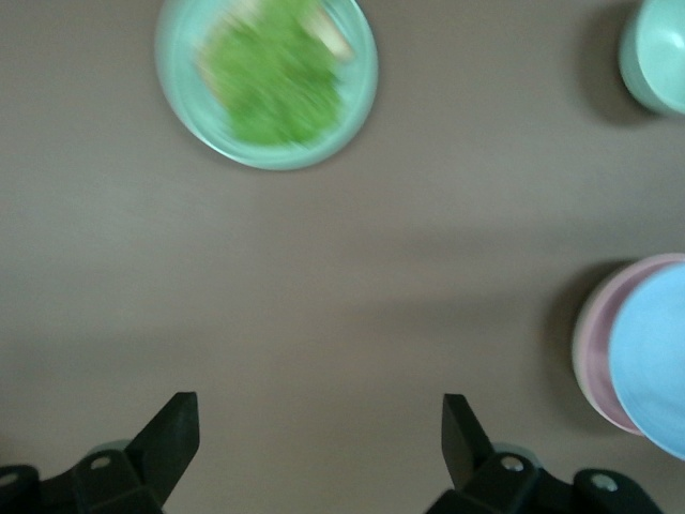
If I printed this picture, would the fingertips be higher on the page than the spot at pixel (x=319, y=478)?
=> yes
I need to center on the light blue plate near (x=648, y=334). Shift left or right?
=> right
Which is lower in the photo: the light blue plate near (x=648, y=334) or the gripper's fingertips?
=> the gripper's fingertips
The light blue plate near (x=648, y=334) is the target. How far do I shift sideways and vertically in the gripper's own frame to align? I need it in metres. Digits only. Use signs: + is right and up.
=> [0.326, -0.037]
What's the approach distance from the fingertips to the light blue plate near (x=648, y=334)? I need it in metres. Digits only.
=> 0.264
